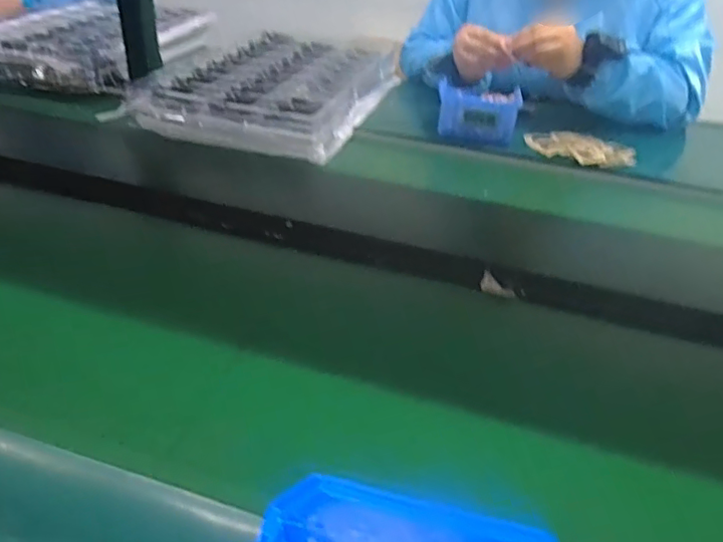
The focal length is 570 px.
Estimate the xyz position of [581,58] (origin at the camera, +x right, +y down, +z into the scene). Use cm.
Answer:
(34.1, -32.9, 89.2)

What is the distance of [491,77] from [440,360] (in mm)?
663

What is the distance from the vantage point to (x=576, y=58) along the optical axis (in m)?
0.890

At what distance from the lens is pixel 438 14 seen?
1.129 meters

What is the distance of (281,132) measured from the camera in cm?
78.0

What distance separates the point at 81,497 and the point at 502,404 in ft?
1.255

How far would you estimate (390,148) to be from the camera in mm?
862

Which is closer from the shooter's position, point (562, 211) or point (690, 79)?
point (562, 211)

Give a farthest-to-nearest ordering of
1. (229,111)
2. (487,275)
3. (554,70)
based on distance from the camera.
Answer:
(554,70) → (229,111) → (487,275)

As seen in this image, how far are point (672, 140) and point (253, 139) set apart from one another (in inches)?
26.90

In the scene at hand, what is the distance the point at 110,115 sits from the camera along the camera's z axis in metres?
0.845

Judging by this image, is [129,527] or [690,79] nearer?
[129,527]

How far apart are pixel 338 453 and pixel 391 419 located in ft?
0.156

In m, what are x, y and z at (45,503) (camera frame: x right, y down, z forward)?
(-0.185, 0.136, 0.330)

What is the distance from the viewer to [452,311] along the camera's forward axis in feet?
1.911

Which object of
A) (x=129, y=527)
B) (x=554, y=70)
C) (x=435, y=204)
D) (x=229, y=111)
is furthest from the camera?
(x=554, y=70)

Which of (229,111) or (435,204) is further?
(229,111)

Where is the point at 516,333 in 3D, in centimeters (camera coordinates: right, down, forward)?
(15.4, 6.3, 57.1)

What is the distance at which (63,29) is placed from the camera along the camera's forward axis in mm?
1038

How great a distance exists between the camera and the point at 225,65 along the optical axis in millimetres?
962

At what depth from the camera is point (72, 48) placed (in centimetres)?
92.9

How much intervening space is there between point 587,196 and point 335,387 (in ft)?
1.578

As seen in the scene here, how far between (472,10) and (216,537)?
3.397ft
